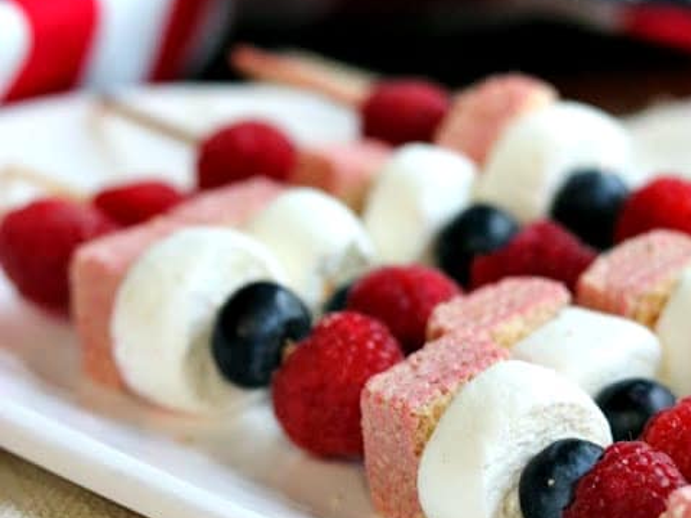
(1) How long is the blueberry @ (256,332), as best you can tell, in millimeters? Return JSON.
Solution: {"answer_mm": 15}
